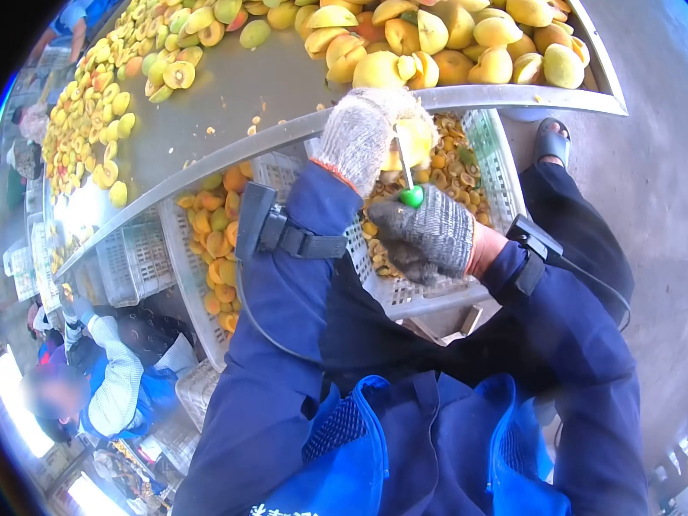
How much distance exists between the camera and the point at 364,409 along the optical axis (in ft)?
0.72

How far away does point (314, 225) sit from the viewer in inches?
8.95

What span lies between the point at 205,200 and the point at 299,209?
50.2cm

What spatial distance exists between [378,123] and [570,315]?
255mm

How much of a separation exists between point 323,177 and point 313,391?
226 millimetres

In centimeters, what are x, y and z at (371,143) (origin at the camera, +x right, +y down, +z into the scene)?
(1.9, -8.8, 19.0)

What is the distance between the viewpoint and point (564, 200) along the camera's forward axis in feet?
1.17

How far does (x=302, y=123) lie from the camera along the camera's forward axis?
0.28m

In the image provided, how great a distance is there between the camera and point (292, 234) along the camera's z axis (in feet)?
0.77

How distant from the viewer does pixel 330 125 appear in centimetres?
20.0

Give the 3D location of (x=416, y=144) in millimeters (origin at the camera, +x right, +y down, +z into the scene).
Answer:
(65, -106, 223)

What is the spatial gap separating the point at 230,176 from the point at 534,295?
0.65 metres

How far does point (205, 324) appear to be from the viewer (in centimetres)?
66.9

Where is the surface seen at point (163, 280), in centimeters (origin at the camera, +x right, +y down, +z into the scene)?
(-70.4, 7.7, 85.6)

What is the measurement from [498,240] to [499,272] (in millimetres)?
33

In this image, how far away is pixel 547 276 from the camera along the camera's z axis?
8.45 inches

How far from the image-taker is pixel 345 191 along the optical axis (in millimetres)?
221
